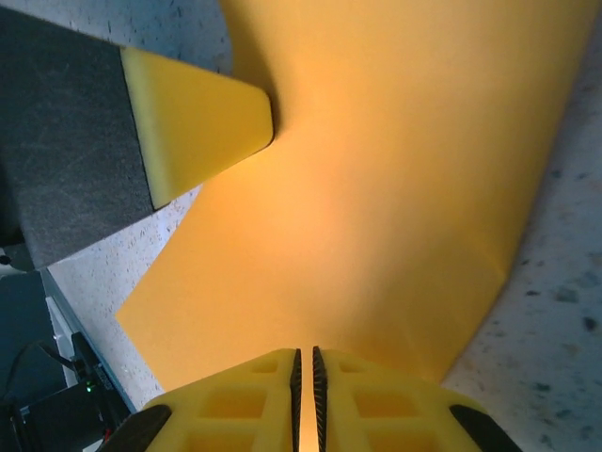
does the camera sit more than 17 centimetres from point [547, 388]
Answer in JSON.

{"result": false}

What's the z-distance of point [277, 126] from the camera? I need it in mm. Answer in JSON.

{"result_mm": 108}

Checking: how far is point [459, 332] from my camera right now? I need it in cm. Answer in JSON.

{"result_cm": 8.1}

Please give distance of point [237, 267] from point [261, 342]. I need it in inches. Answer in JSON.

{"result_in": 1.2}

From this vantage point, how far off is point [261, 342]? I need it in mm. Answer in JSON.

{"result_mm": 141}

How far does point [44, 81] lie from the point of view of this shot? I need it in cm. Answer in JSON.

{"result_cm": 7.3}

